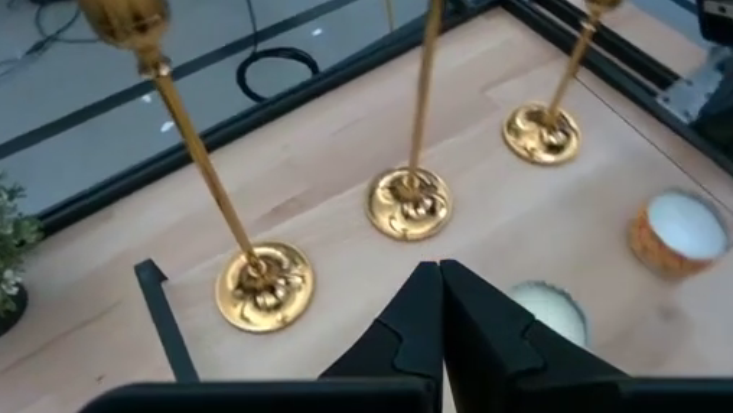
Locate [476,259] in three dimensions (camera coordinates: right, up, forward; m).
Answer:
(0.081, -0.038, 0.338)

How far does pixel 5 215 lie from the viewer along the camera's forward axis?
1.253 ft

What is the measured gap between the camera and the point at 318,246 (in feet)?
1.137

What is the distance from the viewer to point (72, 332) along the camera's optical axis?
466 millimetres

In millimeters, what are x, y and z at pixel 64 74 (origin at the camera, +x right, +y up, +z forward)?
(-1191, 522, 1877)

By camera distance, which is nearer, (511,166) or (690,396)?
(690,396)

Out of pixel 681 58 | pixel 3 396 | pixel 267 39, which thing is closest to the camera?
pixel 3 396

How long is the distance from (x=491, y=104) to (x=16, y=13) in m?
2.336

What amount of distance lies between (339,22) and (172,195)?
169.2cm

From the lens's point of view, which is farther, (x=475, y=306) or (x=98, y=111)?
(x=98, y=111)

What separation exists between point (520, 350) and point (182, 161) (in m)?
0.560

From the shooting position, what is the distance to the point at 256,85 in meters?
1.810

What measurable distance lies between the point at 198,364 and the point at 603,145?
358 mm

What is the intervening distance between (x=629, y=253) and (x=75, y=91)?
2045 mm

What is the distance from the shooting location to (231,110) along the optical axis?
68.17 inches

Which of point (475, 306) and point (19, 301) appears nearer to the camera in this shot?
point (475, 306)

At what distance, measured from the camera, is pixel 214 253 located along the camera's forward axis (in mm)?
508

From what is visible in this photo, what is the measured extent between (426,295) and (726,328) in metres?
0.525

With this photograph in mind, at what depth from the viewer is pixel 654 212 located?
0.318m

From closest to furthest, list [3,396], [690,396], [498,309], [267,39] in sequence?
1. [690,396]
2. [498,309]
3. [3,396]
4. [267,39]

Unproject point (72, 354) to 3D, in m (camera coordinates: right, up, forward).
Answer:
(-0.277, -0.140, 0.456)

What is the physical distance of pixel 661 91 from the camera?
0.624m

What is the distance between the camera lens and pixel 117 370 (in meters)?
0.447
